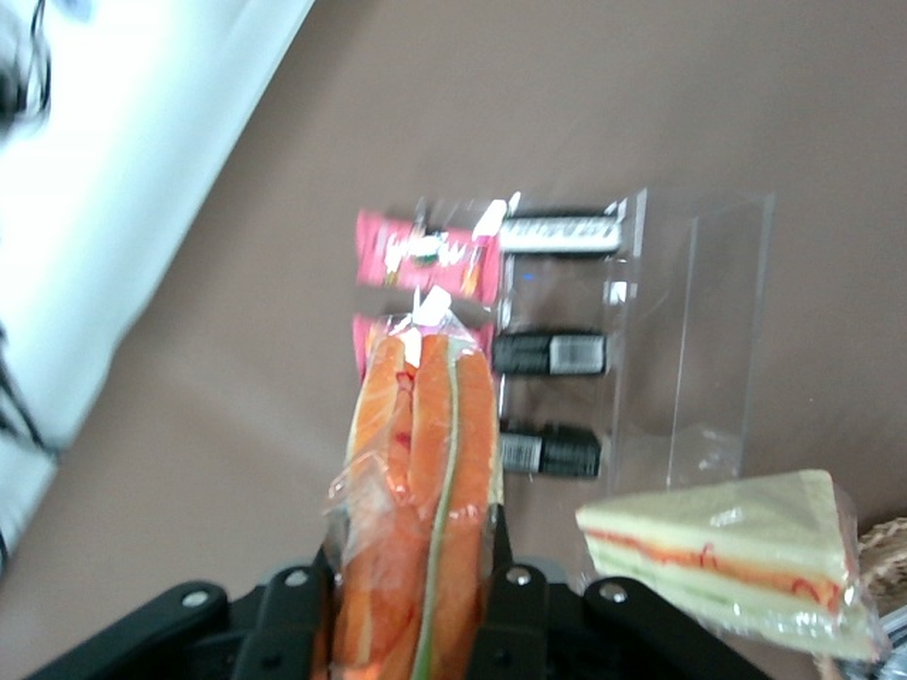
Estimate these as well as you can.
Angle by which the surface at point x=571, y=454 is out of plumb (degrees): 87
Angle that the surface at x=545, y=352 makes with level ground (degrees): 3
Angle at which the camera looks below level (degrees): 77
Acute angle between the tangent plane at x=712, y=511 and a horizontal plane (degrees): 86
